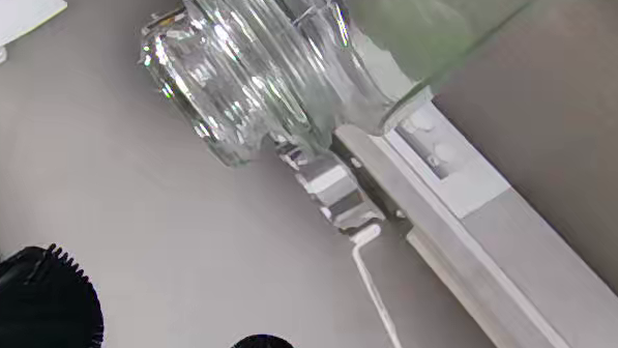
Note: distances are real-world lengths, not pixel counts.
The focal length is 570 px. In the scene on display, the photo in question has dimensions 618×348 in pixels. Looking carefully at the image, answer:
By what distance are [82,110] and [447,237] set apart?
404 mm

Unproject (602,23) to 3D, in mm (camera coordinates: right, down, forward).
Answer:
(137, -68, 285)

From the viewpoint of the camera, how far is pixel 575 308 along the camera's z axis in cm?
45.7

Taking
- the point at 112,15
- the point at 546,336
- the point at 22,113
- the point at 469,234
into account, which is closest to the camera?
the point at 546,336

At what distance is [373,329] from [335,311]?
35 mm

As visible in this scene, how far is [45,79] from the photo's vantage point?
648mm

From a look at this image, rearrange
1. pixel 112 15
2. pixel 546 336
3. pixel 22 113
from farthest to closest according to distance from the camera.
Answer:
pixel 112 15, pixel 22 113, pixel 546 336

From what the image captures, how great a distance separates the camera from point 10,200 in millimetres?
569

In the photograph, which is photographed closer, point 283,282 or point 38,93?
point 283,282

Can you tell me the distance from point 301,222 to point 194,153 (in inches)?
5.37

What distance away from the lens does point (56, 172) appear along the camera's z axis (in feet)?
1.901

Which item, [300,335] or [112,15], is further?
[112,15]

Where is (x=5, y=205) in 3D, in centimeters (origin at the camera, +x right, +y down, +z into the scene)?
(-31.0, 3.2, 56.6)

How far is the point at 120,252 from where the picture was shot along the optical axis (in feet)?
1.715

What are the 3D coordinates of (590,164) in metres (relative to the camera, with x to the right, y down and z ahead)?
(0.178, -0.004, 0.373)

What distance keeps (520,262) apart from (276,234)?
212 millimetres

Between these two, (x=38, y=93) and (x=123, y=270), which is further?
(x=38, y=93)

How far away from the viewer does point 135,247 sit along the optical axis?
52.4 cm

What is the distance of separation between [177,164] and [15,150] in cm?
18.5

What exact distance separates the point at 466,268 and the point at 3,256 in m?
0.437

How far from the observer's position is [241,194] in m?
0.543

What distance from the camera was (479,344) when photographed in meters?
0.448

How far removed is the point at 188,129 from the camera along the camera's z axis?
59.0 cm
